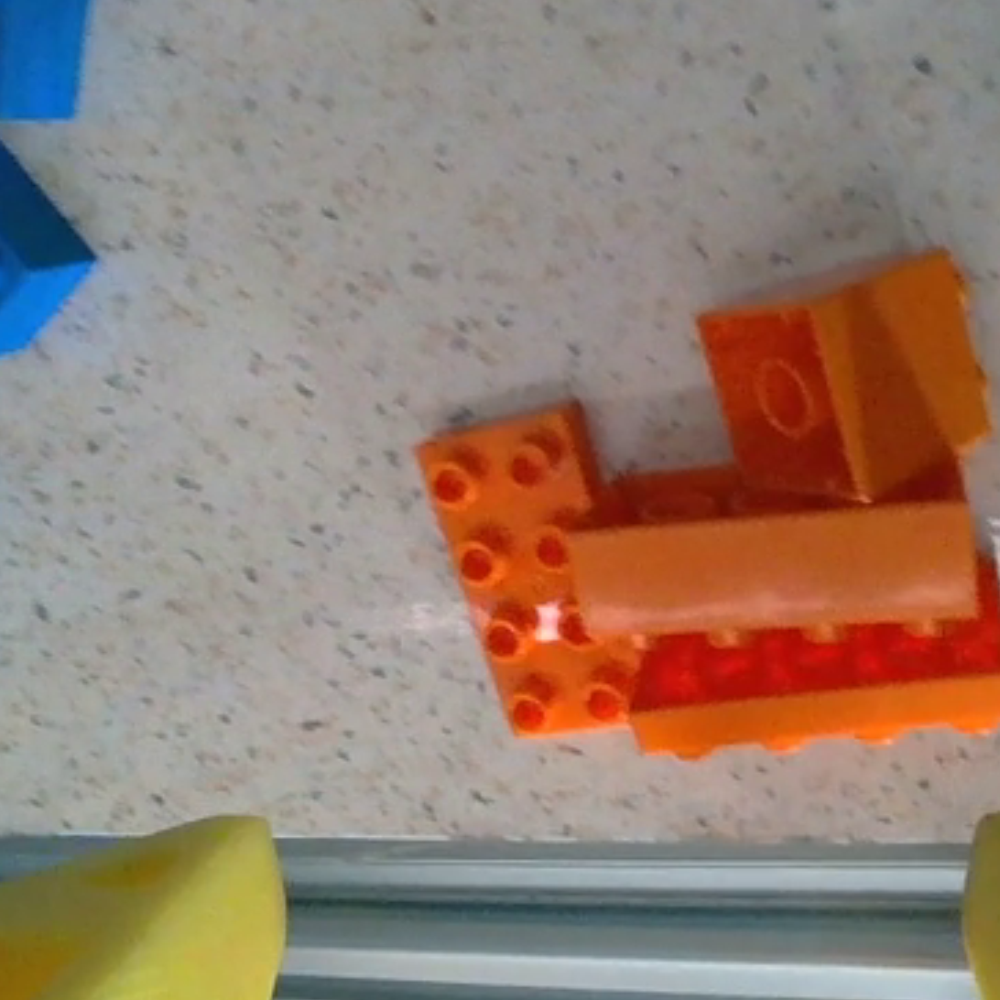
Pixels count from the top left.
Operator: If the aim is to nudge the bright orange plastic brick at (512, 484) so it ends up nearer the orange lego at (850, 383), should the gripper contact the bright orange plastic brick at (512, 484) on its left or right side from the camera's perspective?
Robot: left
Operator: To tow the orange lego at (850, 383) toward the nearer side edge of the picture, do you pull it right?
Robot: yes
